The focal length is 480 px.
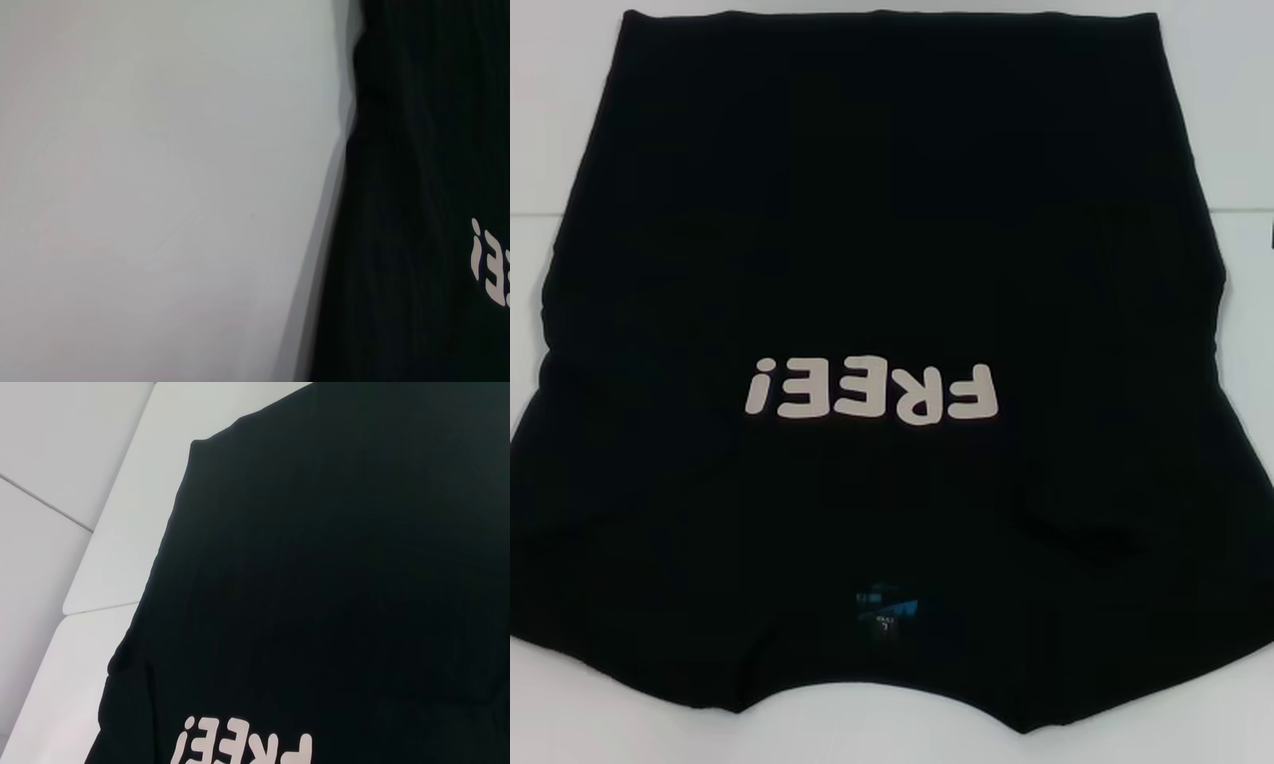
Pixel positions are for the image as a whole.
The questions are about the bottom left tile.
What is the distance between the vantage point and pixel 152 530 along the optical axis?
0.769m

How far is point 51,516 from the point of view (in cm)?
88.1

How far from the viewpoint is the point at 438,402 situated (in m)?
0.482

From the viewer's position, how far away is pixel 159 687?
56.2 cm

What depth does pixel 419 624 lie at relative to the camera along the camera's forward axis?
0.379 metres

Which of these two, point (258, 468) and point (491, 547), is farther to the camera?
point (258, 468)

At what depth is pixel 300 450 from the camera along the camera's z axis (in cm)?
59.7

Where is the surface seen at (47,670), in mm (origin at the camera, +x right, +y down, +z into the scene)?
(-339, 153, 778)

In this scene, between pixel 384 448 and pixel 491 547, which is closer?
pixel 491 547

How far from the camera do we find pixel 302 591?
48.2cm

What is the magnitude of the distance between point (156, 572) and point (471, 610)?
453mm

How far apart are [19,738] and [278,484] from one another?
0.541 metres

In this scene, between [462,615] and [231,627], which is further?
[231,627]

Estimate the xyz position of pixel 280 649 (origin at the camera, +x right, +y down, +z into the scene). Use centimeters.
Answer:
(2.0, 7.2, 46.4)

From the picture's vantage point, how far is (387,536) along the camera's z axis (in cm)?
44.3

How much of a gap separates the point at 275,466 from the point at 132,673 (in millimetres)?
318

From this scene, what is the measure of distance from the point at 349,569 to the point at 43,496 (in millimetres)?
646

